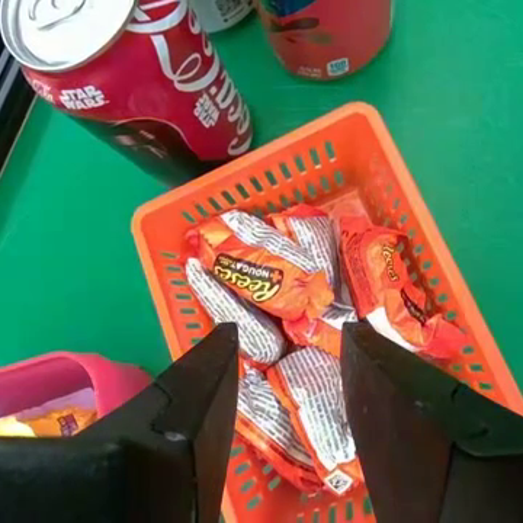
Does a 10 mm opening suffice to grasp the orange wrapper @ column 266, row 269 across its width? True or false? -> false
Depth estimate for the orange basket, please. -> I'd estimate 211 mm.
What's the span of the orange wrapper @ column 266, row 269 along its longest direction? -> It's about 68 mm long.
